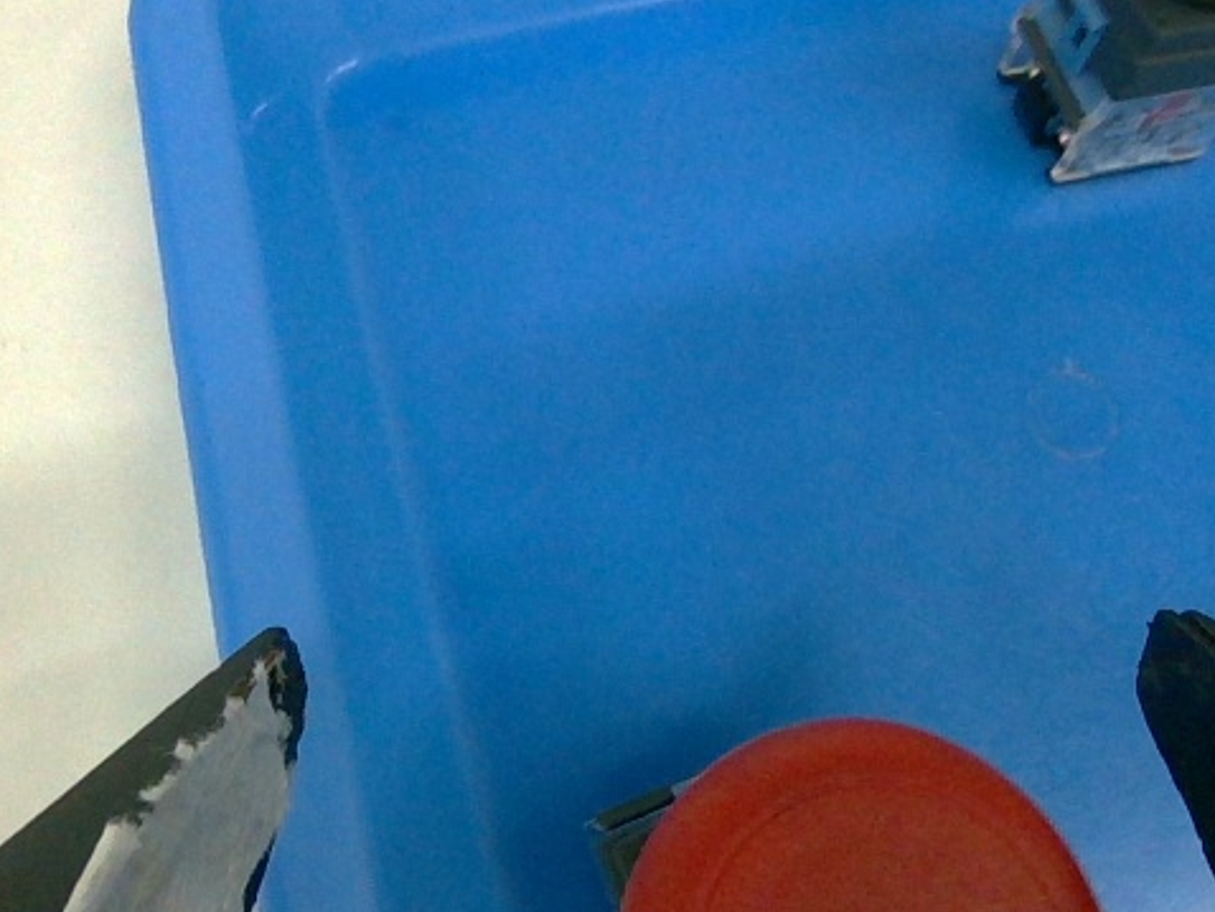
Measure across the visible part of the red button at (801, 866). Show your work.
Actual size ≈ 3.4 cm
Edges: (636, 866), (1076, 866)
Apparent size = 1076 − 636 = 440 px
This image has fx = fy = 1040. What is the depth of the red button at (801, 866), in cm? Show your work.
Distance from the camera = focal length × actual size / apparent size = 1040 × 3.4 / 440 = 8.0 cm
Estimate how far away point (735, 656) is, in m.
0.16
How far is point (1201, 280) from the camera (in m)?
0.19
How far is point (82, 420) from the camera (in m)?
0.17
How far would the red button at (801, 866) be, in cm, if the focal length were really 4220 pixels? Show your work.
Distance from the camera = focal length × actual size / apparent size = 4220 × 3.4 / 440 = 32.6 cm
